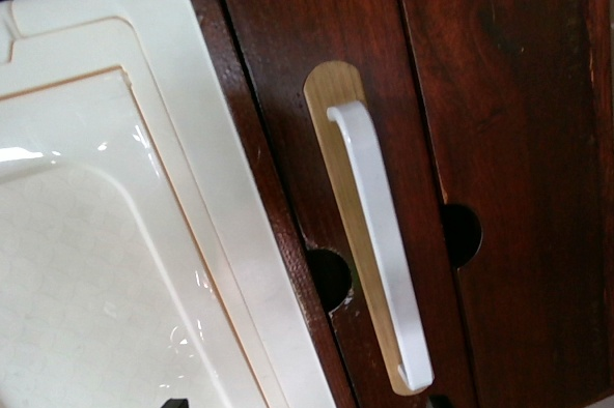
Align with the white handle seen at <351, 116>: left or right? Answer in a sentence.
Horizontally, the white handle seen at <351, 116> is offset from the gripper to the right.
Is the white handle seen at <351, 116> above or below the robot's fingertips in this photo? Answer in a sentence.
In the photo, the white handle seen at <351, 116> is above the robot's fingertips.
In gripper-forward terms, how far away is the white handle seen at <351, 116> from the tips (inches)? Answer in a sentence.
Along the tool axis, the white handle seen at <351, 116> sits beyond the tool tip by 1.3 inches.
